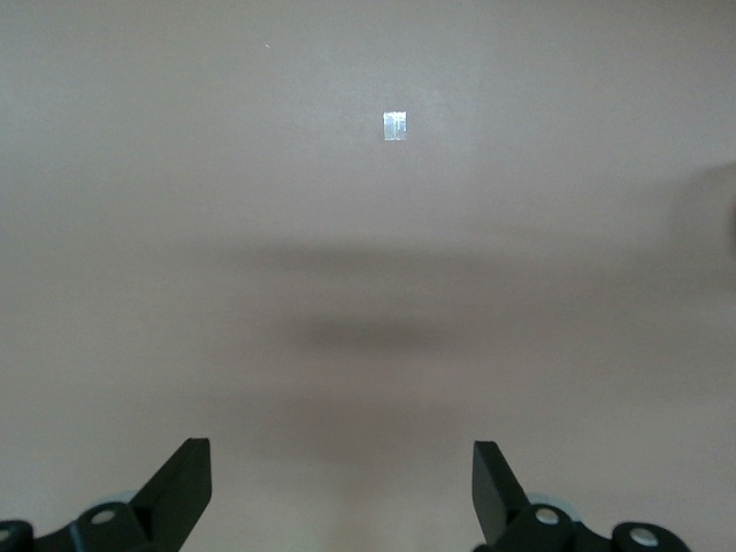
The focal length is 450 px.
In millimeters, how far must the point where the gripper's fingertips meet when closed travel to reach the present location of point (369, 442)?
461

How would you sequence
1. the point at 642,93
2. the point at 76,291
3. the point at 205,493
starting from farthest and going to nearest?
the point at 76,291 > the point at 642,93 > the point at 205,493

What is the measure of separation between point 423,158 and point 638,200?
0.26m

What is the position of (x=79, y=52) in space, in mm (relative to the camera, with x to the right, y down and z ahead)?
(-321, -252, 486)

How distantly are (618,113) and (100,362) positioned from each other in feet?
2.31

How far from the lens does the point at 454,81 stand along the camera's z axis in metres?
0.48

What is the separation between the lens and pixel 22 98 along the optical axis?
0.50 m

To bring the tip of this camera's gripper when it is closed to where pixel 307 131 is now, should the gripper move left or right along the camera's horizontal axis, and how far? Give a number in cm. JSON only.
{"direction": "left", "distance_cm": 6.2}

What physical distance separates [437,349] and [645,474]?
1.088ft

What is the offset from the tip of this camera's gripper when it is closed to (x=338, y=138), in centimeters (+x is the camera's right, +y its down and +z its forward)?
(-2.7, -22.4, 34.2)

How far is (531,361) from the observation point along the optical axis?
563 millimetres

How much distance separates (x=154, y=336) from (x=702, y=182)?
688 millimetres

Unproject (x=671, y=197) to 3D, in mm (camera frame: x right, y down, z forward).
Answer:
(346, -97, 510)

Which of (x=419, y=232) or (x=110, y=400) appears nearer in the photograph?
(x=419, y=232)

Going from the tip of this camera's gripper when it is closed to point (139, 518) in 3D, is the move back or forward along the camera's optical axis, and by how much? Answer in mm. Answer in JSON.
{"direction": "back", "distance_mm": 54}

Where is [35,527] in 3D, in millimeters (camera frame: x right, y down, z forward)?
(-499, 365, 657)

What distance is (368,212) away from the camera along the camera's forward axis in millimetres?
525

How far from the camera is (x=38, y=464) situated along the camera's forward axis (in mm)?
633

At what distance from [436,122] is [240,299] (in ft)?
1.03

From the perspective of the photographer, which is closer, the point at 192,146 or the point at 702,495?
the point at 192,146

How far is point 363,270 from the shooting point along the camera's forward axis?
544mm

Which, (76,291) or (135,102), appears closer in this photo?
(135,102)

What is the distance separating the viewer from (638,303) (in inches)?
21.29

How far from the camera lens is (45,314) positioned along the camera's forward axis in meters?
0.57

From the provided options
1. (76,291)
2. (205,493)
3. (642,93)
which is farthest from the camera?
(76,291)

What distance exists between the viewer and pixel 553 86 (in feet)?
1.58

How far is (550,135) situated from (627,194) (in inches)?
4.59
